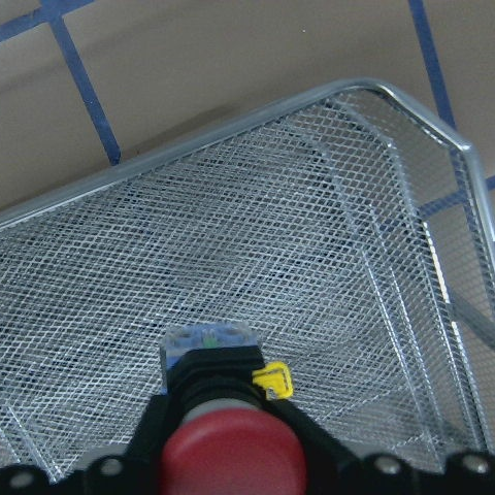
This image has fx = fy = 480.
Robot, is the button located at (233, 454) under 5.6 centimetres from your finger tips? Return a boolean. true
